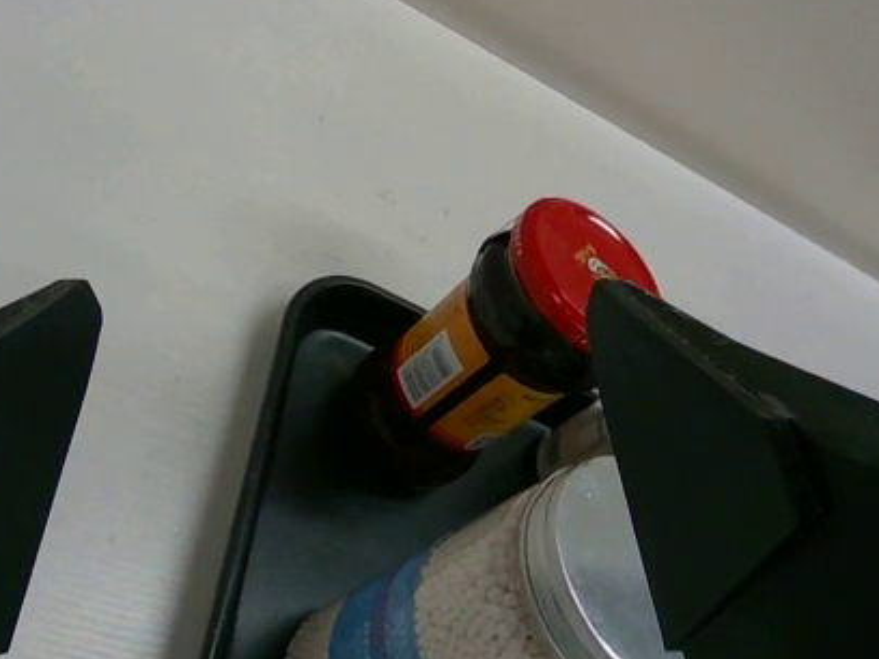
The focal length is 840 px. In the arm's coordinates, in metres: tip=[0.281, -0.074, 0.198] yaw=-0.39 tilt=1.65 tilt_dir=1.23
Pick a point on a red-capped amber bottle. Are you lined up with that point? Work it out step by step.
Red-capped amber bottle: at (498, 349)
Where the gripper would land if it went straight down: (37, 621)
Offset right in the image ≈ 0.112 m
Offset up in the image ≈ 0.082 m
Image right, in the arm's axes = (cos(yaw), sin(yaw)) = (cos(-0.39), sin(-0.39)) = (0.925, -0.380)
Image up, in the arm's axes = (-sin(yaw), cos(yaw)) = (0.380, 0.925)
Move = offset right · image right + offset up · image up = 0.112 · (0.925, -0.380) + 0.082 · (0.380, 0.925) = (0.135, 0.033) m
Target = tip + move = (0.281, -0.074) + (0.135, 0.033) = (0.416, -0.041) m
Length of the move = √(0.135² + 0.033²) = 0.139 m
Lined up (within 0.02 m)? 0.139 ≥ 0.02, so no
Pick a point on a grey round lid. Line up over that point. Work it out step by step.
Grey round lid: at (584, 571)
Where the gripper would land if it went straight down: (37, 621)
Offset right in the image ≈ 0.090 m
Offset up in the image ≈ -0.017 m, after correcting for the viewing angle (in raw pixels, the point is above the landing spot)
Image right, in the arm's axes = (cos(yaw), sin(yaw)) = (cos(-0.39), sin(-0.39)) = (0.925, -0.380)
Image up, in the arm's axes = (-sin(yaw), cos(yaw)) = (0.380, 0.925)
Move = offset right · image right + offset up · image up = 0.090 · (0.925, -0.380) + (-0.017) · (0.380, 0.925) = (0.077, -0.050) m
Target = tip + move = (0.281, -0.074) + (0.077, -0.050) = (0.358, -0.124) m
Length of the move = √(0.077² + (-0.050)²) = 0.092 m
Lined up already (within 0.02 m)? 0.092 ≥ 0.02, so no
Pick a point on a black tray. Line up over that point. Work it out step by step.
Black tray: at (311, 537)
Where the gripper would land if it went straight down: (37, 621)
Offset right in the image ≈ 0.095 m
Offset up in the image ≈ 0.048 m
Image right, in the arm's axes = (cos(yaw), sin(yaw)) = (cos(-0.39), sin(-0.39)) = (0.925, -0.380)
Image up, in the arm's axes = (-sin(yaw), cos(yaw)) = (0.380, 0.925)
Move = offset right · image right + offset up · image up = 0.095 · (0.925, -0.380) + 0.048 · (0.380, 0.925) = (0.106, 0.008) m
Target = tip + move = (0.281, -0.074) + (0.106, 0.008) = (0.387, -0.066) m
Length of the move = √(0.106² + 0.008²) = 0.106 m
Lined up already (within 0.02 m)? 0.106 ≥ 0.02, so no
